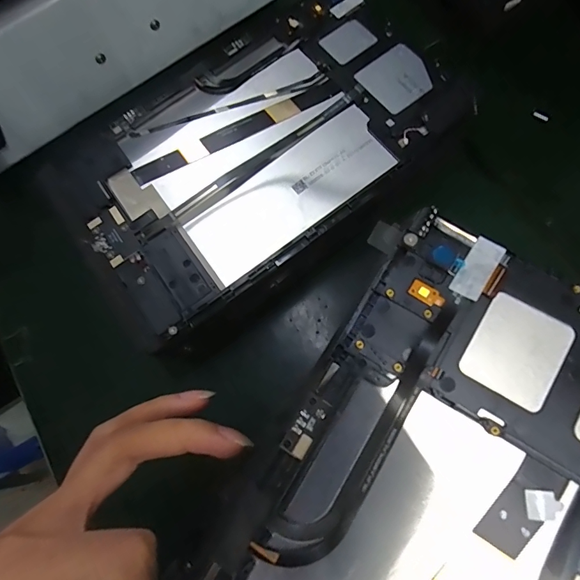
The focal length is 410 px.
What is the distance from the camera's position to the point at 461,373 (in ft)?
0.449

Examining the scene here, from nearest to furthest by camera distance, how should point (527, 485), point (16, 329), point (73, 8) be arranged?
point (527, 485), point (73, 8), point (16, 329)

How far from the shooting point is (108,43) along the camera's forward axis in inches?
11.44

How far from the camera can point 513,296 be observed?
0.462 feet

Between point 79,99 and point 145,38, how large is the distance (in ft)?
0.228

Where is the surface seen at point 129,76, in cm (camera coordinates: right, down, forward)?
(-12.8, -17.1, 32.1)

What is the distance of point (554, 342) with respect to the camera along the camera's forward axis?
0.137 metres

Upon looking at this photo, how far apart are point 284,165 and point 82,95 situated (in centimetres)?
18.2

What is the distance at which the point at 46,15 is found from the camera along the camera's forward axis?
0.257 meters

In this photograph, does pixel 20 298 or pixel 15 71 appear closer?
pixel 15 71

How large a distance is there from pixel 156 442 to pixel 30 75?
27.1 cm

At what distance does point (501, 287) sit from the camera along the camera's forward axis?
0.141m

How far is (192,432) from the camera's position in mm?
157

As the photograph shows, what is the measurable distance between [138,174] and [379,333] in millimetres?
194

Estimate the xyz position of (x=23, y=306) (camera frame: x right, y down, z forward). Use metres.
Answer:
(-0.194, 0.012, 0.300)

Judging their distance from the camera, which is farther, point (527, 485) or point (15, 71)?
point (15, 71)

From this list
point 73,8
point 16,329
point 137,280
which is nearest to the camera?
point 137,280

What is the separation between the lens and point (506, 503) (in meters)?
0.126

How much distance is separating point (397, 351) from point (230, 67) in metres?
0.233

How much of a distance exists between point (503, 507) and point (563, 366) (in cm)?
4.9

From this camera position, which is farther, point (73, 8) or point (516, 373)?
point (73, 8)

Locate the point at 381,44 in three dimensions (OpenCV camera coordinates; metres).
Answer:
(0.061, -0.164, 0.267)

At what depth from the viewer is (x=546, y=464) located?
127mm
